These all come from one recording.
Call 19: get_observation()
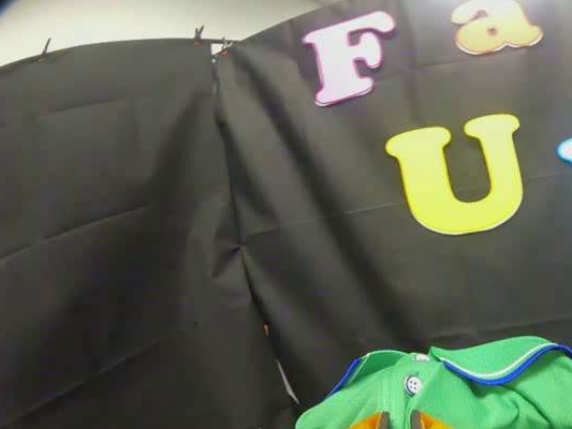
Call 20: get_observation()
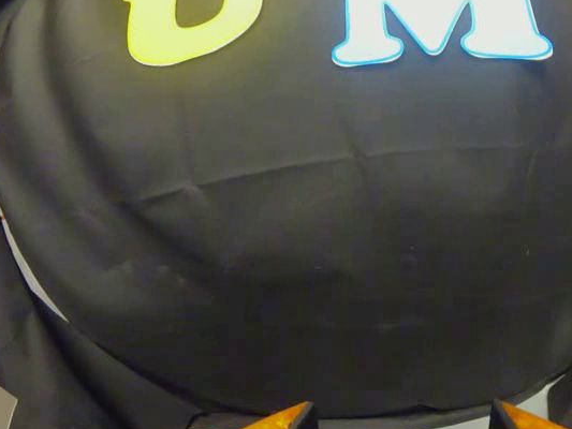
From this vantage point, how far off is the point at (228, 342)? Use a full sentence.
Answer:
Seen from the camera, the point at (228, 342) lies at a depth of 33.1 in.
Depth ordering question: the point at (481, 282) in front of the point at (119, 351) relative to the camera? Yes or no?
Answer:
Yes
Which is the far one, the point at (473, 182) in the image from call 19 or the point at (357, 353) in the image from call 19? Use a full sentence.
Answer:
Seen from the camera, of the point at (473, 182) in the image from call 19 and the point at (357, 353) in the image from call 19 the further one is the point at (357, 353) in the image from call 19.
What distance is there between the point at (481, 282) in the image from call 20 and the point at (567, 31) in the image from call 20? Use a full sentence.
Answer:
The segment joining the point at (481, 282) in the image from call 20 and the point at (567, 31) in the image from call 20 has a length of 24.8 in.
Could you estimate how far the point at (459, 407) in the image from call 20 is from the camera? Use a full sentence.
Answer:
The photo places the point at (459, 407) in the image from call 20 at a depth of 32.5 in.
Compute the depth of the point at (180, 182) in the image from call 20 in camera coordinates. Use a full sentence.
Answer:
By my estimate, the point at (180, 182) in the image from call 20 is 27.4 in from the camera.
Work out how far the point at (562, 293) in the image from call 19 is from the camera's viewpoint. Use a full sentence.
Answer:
The camera is separated from the point at (562, 293) in the image from call 19 by 24.5 in.
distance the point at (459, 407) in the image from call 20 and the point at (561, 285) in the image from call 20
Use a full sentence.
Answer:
A straight line from the point at (459, 407) in the image from call 20 to the point at (561, 285) in the image from call 20 would be 22.3 in long.
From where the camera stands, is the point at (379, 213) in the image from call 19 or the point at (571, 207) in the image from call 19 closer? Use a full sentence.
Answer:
Of the point at (379, 213) in the image from call 19 and the point at (571, 207) in the image from call 19, the one in front from the camera's view is the point at (571, 207) in the image from call 19.
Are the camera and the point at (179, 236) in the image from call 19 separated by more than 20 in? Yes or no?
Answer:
Yes
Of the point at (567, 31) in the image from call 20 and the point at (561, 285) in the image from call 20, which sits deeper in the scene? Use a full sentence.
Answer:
Of the point at (567, 31) in the image from call 20 and the point at (561, 285) in the image from call 20, the camera is farther from the point at (561, 285) in the image from call 20.
